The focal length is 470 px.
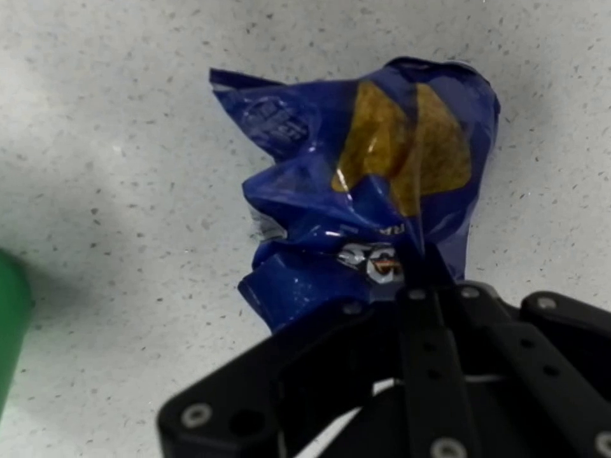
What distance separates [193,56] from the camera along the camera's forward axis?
0.174m

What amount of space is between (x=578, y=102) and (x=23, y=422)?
303 mm

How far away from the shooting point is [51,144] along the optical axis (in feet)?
0.586

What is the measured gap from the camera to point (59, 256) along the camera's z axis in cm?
19.8

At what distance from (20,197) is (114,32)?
7.3 centimetres

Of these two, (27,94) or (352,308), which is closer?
(352,308)

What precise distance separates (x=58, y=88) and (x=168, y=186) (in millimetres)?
51

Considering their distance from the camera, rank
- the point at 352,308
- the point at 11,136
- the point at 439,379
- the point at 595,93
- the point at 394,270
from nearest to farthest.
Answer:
the point at 439,379 → the point at 352,308 → the point at 394,270 → the point at 11,136 → the point at 595,93

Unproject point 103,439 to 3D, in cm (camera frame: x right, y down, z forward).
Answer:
(-10.2, 10.7, 24.4)

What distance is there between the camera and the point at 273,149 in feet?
0.450

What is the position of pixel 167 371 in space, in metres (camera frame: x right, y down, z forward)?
(-0.068, 0.071, 0.235)

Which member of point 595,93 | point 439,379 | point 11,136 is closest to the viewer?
point 439,379

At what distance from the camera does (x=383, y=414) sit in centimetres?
8.8

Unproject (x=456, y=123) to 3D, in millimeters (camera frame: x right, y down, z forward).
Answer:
(43, -30, 132)

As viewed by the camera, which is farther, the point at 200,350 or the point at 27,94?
the point at 200,350

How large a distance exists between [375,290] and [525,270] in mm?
147

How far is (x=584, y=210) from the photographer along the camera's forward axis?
24.4 centimetres

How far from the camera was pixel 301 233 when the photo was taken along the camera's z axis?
146 millimetres

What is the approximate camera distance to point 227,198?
0.202 m

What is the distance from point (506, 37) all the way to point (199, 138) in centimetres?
13.4

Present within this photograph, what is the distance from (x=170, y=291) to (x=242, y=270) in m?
0.034

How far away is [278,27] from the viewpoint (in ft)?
0.574
